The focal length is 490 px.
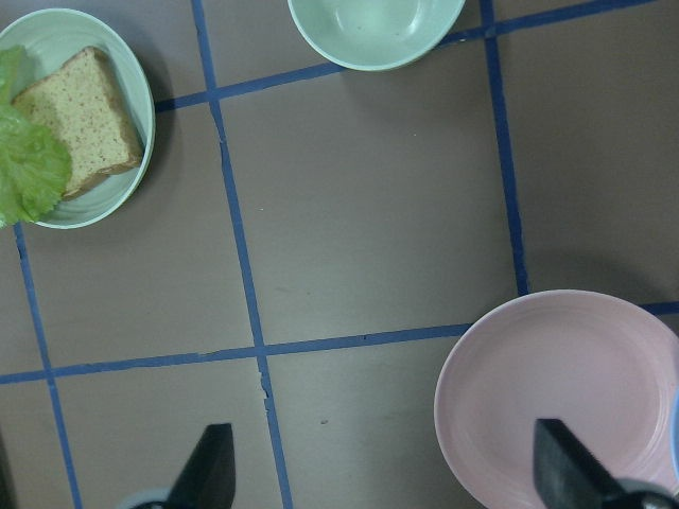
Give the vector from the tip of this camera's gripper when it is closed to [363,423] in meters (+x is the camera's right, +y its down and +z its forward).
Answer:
(0.007, 0.097, 0.295)

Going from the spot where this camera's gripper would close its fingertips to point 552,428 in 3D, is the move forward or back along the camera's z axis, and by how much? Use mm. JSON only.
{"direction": "back", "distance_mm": 23}

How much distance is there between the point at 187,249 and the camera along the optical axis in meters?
0.47

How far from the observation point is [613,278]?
39.7 cm

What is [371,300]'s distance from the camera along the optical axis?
1.447 ft

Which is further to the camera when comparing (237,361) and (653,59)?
(237,361)

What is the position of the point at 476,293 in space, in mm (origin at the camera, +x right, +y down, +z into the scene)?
(115, 31, 421)

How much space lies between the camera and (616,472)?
0.41 metres

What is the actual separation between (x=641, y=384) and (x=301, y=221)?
0.31 metres

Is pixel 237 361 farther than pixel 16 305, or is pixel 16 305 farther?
pixel 16 305

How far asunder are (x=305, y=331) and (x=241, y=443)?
0.438ft

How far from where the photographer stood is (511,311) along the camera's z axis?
1.288 ft

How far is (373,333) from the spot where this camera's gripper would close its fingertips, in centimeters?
28.4

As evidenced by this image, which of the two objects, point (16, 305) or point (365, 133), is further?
point (16, 305)

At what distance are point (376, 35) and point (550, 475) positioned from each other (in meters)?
0.37

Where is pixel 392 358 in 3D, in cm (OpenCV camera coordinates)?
(4.5, 9.2, 44.3)

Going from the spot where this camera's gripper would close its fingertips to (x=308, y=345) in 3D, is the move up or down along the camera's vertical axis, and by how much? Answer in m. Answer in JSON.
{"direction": "down", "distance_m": 0.025}

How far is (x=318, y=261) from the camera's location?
448 mm

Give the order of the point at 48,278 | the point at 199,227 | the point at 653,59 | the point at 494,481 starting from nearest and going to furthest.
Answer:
the point at 653,59 → the point at 494,481 → the point at 199,227 → the point at 48,278

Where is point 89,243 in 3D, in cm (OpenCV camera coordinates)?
(-25.5, -1.3, 49.6)

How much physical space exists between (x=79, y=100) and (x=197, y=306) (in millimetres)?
221

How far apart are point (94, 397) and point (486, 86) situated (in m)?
0.49

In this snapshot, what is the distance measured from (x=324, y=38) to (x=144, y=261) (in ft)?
0.89

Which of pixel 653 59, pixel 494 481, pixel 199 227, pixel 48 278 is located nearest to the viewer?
pixel 653 59

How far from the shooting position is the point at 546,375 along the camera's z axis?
1.348 feet

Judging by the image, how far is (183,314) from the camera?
48.2 centimetres

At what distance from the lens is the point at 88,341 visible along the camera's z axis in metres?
0.51
